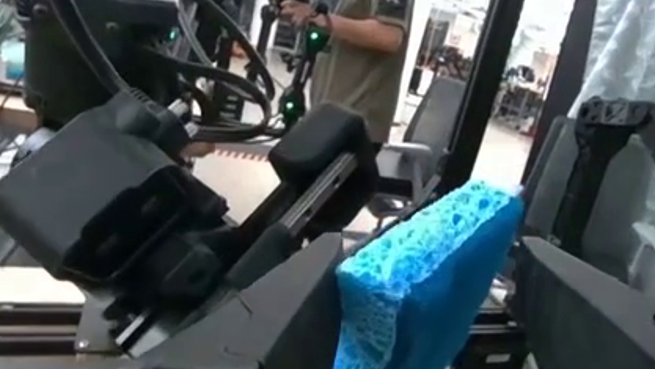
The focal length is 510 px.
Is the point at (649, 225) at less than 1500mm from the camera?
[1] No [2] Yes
[1] No

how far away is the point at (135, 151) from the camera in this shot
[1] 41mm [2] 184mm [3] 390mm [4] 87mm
[2] 184mm

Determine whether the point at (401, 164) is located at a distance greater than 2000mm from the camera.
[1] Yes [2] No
[1] Yes

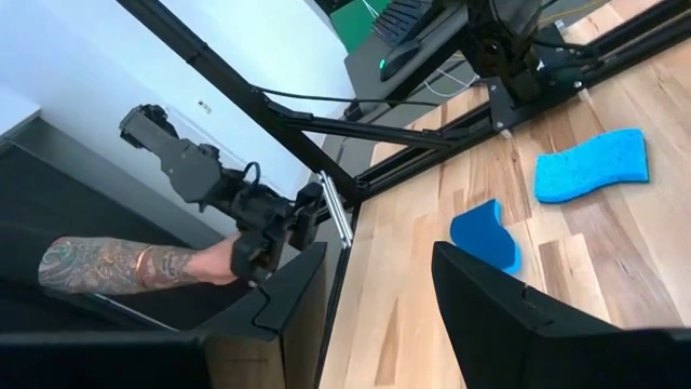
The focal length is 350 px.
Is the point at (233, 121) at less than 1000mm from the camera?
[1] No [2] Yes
[1] No

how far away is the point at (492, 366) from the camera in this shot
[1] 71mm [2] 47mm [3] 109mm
[1] 71mm

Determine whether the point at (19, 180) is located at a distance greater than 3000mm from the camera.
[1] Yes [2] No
[2] No

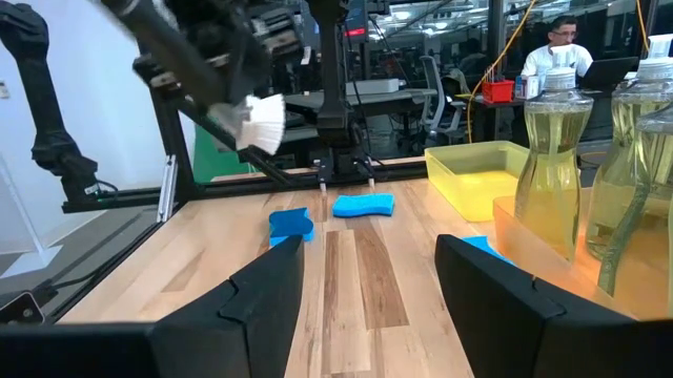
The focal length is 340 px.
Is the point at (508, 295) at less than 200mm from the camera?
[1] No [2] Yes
[2] Yes

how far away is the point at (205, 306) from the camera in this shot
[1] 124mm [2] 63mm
[2] 63mm

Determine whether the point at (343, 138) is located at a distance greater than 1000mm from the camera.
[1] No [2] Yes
[1] No

